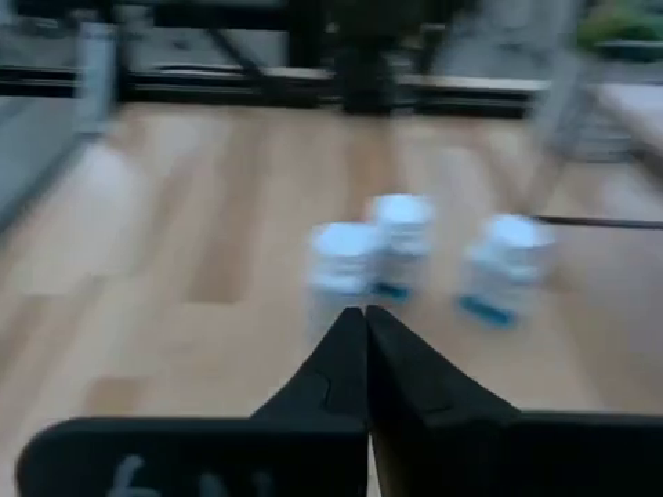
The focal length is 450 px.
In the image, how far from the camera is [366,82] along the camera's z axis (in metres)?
0.673

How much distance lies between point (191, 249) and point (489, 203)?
345 millimetres

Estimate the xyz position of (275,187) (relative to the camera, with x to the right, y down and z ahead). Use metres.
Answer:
(-0.067, -0.073, 0.537)

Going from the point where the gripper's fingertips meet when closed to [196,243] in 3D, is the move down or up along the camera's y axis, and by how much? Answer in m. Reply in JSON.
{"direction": "up", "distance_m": 0.025}

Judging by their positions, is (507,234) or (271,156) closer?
(507,234)

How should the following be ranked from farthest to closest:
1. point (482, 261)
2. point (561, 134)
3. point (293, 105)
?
point (293, 105) → point (561, 134) → point (482, 261)

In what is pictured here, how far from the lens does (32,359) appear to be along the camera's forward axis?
0.321 meters

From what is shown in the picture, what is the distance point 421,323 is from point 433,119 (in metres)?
0.457

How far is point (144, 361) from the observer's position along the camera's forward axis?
12.94 inches

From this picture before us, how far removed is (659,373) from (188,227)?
0.437 meters

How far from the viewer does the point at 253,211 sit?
492 millimetres

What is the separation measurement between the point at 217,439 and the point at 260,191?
504 mm

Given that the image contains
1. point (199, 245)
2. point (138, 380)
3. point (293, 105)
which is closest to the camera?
point (138, 380)

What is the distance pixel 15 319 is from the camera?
1.145 ft

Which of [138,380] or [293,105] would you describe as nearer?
[138,380]

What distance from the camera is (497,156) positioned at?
642 mm

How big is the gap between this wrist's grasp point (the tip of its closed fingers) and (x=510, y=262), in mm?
245

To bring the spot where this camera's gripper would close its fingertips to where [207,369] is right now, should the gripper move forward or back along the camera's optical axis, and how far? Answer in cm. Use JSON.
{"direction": "forward", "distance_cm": 21.8}

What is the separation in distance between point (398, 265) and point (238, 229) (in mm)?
193

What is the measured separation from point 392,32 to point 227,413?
529mm

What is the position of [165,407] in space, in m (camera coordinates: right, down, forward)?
(-0.113, 0.108, 0.300)

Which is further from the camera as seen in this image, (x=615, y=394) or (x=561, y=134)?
(x=561, y=134)

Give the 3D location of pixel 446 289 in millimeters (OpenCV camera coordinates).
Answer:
(106, 37, 415)

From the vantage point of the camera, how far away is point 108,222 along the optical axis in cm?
45.8

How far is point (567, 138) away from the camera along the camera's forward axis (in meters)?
0.590

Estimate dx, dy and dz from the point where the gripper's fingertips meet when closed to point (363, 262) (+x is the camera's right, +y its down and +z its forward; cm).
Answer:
(1.3, -1.0, 19.6)

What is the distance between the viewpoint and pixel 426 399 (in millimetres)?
64
